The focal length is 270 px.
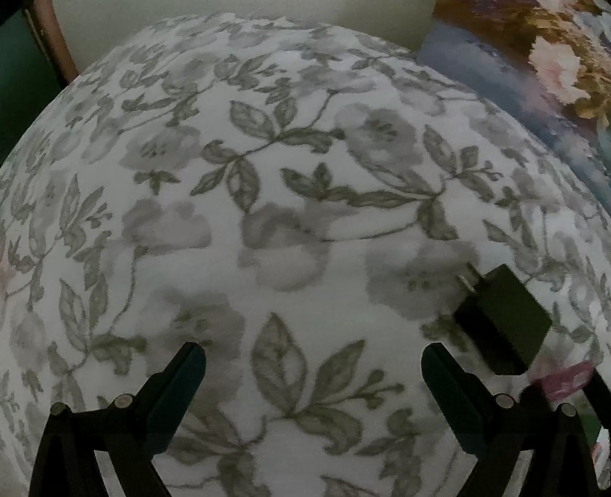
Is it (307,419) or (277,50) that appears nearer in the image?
(307,419)

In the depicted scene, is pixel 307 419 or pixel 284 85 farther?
pixel 284 85

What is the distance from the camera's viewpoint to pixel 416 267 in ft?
0.46

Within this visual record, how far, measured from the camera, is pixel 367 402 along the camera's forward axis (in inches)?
4.50

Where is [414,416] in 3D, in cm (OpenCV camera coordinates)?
(5.7, 8.7, 11.1)

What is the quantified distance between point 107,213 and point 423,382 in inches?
8.95

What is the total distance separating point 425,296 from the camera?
0.14 meters

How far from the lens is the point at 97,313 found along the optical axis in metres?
0.12

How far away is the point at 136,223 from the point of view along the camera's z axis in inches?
5.80

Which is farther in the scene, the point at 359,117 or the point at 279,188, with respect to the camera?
the point at 359,117

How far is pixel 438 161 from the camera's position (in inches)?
6.78

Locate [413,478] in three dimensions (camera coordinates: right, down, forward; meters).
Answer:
(0.059, 0.124, 0.096)

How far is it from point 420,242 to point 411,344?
57 mm

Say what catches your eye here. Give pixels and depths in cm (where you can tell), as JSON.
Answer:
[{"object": "lighter", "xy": [567, 380]}, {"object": "charger", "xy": [504, 319], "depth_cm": 10.5}]

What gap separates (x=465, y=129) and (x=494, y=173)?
0.05 meters

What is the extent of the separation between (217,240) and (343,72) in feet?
0.64

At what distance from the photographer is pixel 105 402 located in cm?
10.5

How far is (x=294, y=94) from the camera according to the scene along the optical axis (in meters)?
0.20
